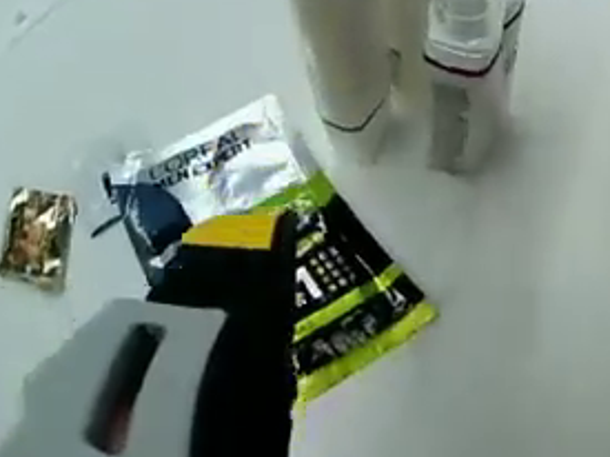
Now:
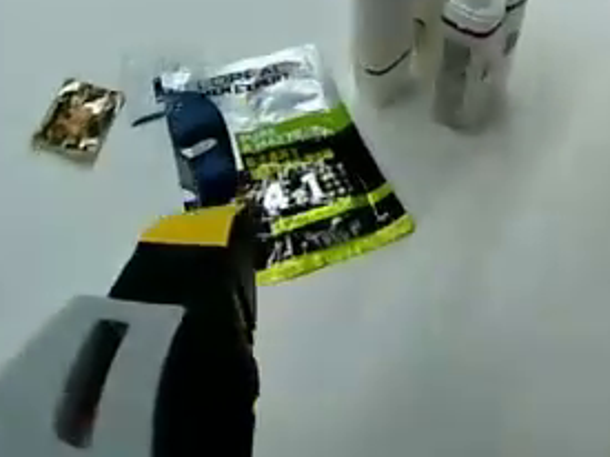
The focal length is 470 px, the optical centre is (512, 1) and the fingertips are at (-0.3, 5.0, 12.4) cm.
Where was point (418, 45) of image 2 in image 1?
[396, 81]
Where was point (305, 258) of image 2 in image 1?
[321, 373]
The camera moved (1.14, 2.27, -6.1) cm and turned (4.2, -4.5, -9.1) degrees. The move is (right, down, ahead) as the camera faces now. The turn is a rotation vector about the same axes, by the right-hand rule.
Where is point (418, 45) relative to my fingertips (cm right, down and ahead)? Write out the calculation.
Match in image 1: (396, 81)
Lens distortion: small
With the camera's turn undone = (396, 81) rotated by (-4.2, 4.5, 9.1) degrees = (419, 99)
Parallax in y = 99 − 45 = 54 px
Pixels from centre = 99 − 1 = 98 px
Depth = (focal length × move down − pixels from centre × move ahead) / parallax = (470 × 2.27 − 98 × (-6.1)) / 54 = (1066.9 − (-597.8)) / 54 = 1664.7 / 54 = 30.8 cm
Right of the camera ≈ -6.3 cm
Down from the camera ≈ 3.0 cm
From the fingertips = (right, down, depth) − fingertips = (-6.3, 3.0, 30.8) − (-0.3, 5.0, 12.4) = (-6.0, -2.0, 18.4) cm
Between the fingers? no
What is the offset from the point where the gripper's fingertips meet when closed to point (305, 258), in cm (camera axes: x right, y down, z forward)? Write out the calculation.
Match in image 1: (321, 373)
Lens distortion: too large to triangulate
Depth by eye ≈ 19.5 cm
Right of the camera ≈ -10.5 cm
Down from the camera ≈ 13.0 cm
From the fingertips = (right, down, depth) − fingertips = (-10.5, 13.0, 19.5) − (-0.3, 5.0, 12.4) = (-10.2, 8.0, 7.1) cm
Between the fingers? no
